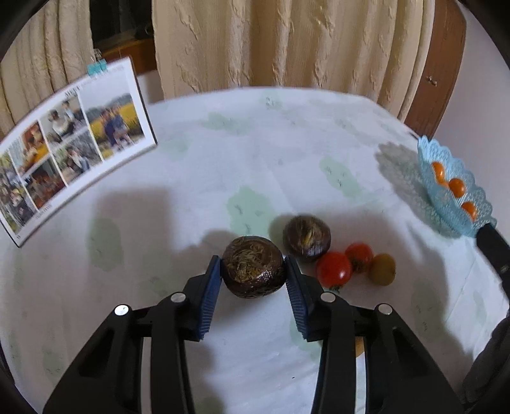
Verify: width of the dark brown round fruit located at (254, 272) > 50 mm?
=> no
